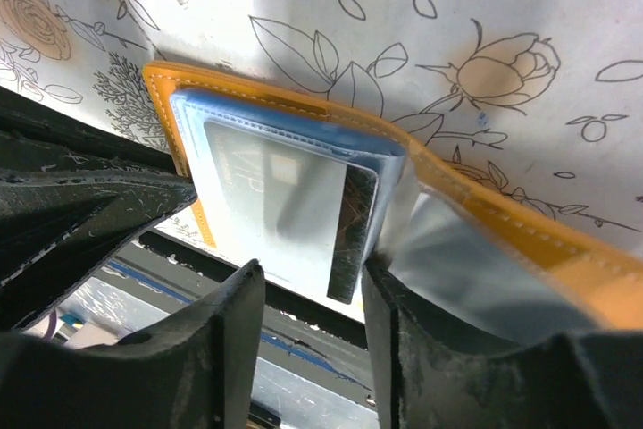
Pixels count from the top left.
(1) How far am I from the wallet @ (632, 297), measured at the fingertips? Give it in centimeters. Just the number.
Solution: 9.8
